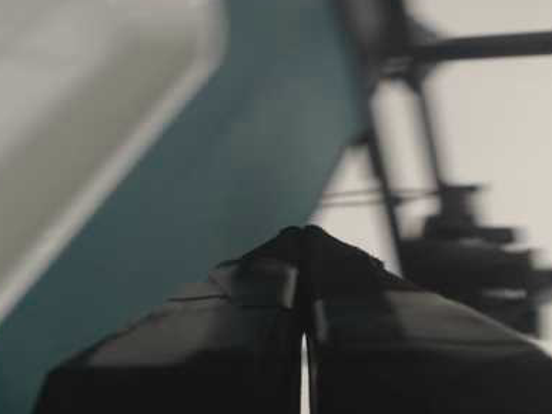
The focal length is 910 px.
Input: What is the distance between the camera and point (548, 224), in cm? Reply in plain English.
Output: The range from the camera to point (548, 224) is 169.3 centimeters.
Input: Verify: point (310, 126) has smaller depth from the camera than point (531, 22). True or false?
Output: true
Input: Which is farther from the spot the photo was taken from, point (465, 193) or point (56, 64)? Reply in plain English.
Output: Between point (465, 193) and point (56, 64), the greater distance from the camera belongs to point (465, 193).
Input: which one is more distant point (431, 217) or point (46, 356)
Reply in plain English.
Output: Of point (431, 217) and point (46, 356), the more remote from the camera is point (431, 217).
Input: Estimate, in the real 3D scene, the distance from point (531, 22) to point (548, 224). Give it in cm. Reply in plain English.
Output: Between point (531, 22) and point (548, 224), the distance is 39.0 centimeters.
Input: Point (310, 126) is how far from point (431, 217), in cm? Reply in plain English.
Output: A string stretched from point (431, 217) to point (310, 126) would measure 31.7 centimeters.
